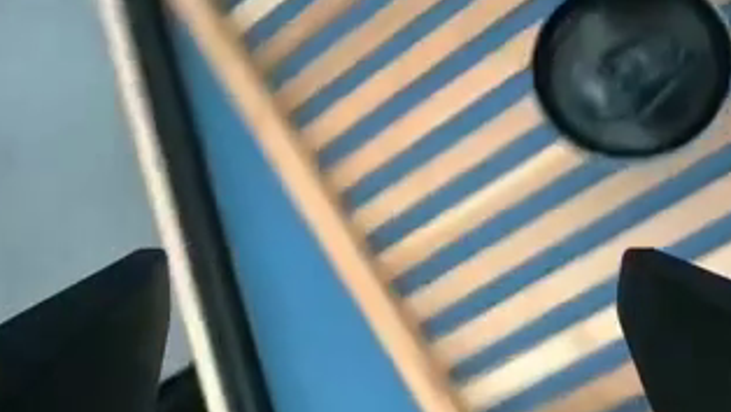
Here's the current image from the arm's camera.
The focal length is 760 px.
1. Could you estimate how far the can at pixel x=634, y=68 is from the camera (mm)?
~215 millimeters.
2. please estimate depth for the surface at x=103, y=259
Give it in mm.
~1564 millimeters.
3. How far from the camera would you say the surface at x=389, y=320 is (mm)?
~402 millimeters.
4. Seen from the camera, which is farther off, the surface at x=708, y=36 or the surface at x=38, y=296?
The surface at x=38, y=296.
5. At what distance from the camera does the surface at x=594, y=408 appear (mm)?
~384 millimeters.
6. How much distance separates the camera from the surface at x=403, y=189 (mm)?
~405 millimeters.
